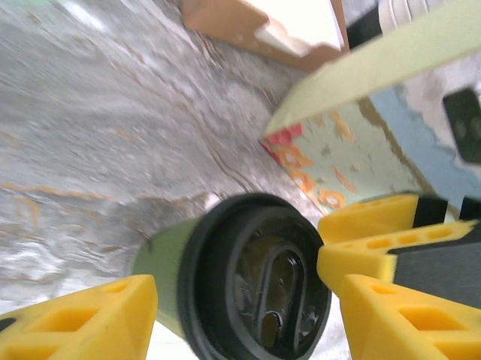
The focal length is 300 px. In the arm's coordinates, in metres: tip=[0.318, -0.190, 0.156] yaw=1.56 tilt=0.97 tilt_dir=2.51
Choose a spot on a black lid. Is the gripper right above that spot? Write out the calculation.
Black lid: at (254, 300)
Going straight down, the gripper lands at: (197, 286)
Error right in the image ≈ 0.023 m
Error up in the image ≈ -0.006 m
Image right, in the arm's axes = (cos(yaw), sin(yaw)) = (cos(1.56), sin(1.56)) = (0.011, 1.000)
Image up, in the arm's axes = (-sin(yaw), cos(yaw)) = (-1.000, 0.011)
Move = error right * image right + error up * image up = 0.023 * (0.011, 1.000) + (-0.006) * (-1.000, 0.011) = (0.006, 0.023) m
Goal = tip + move = (0.318, -0.190) + (0.006, 0.023) = (0.324, -0.167) m
Length of the move = sqrt(0.006^2 + 0.023^2) = 0.024 m
Lined up (within 0.02 m)? 0.024 >= 0.02, so no
